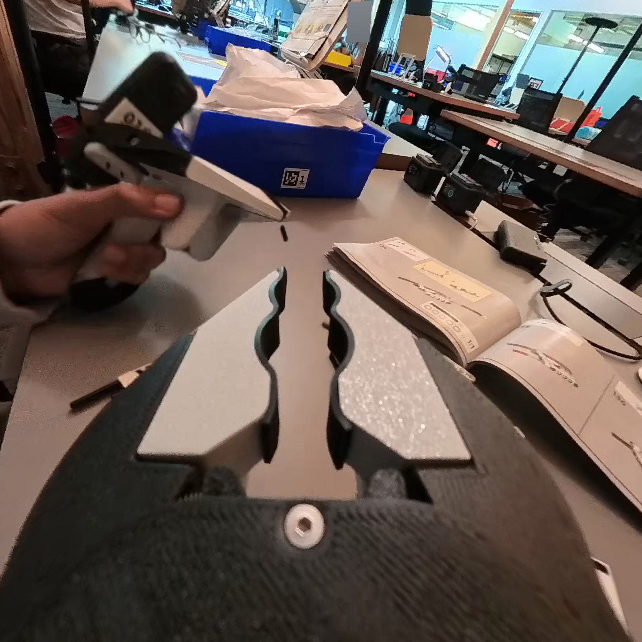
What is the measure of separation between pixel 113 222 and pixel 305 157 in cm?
31.0

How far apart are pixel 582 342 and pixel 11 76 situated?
1902 mm

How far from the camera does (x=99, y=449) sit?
64 millimetres

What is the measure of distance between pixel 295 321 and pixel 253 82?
31.8cm

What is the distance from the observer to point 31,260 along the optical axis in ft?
0.629

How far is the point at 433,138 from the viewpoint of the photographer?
8.182 ft

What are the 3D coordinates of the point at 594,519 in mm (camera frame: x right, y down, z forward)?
(173, 125, 227)

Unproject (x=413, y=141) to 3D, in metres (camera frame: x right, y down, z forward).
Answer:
(0.734, -1.452, 2.556)

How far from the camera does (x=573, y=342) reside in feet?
1.041

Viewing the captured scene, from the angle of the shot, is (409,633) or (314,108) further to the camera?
(314,108)

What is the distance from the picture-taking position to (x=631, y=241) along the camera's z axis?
9.931 feet

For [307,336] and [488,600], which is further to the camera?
[307,336]

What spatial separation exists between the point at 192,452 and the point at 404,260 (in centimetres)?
36.6

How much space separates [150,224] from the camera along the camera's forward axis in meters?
0.209

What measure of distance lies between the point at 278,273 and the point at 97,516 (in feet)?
0.291

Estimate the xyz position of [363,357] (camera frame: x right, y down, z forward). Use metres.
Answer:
(0.011, 0.009, 0.089)

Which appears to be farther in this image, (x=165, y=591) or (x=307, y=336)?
(x=307, y=336)

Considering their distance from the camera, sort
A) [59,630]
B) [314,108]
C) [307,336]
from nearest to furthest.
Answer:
[59,630] → [307,336] → [314,108]

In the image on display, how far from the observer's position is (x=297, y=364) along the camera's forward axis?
0.253m

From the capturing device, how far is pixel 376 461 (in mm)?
71

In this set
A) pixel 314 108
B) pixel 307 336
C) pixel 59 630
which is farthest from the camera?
pixel 314 108

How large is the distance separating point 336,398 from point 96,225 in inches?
7.91

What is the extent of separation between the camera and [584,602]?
50mm
